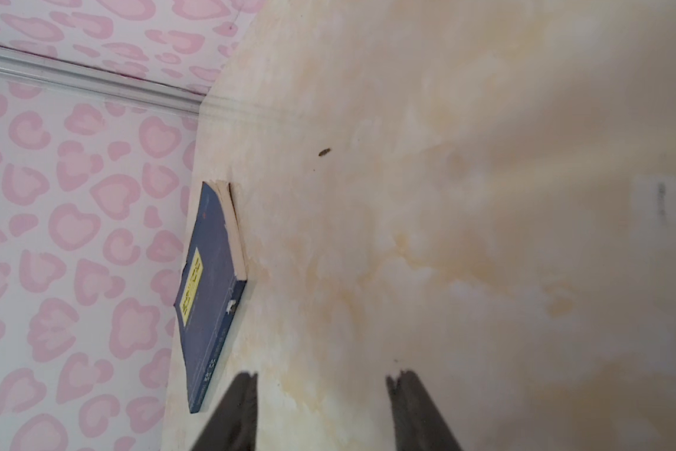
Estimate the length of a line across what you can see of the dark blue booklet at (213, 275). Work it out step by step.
Actual size ≈ 20.6 cm
Opposite edges: (187, 395), (231, 198)
Size in pixels = sqrt((231 - 187)^2 + (395 - 198)^2) = 202 px
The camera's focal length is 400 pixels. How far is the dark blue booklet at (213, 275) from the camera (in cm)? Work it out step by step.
Depth = focal length * actual size / size in pixels = 400 * 20.6 / 202 = 40.8 cm
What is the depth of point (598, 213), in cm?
9.3
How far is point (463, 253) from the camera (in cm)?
12.7
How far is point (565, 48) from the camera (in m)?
0.106
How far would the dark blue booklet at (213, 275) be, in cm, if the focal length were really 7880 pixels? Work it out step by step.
Depth = focal length * actual size / size in pixels = 7880 * 20.6 / 202 = 803.6 cm
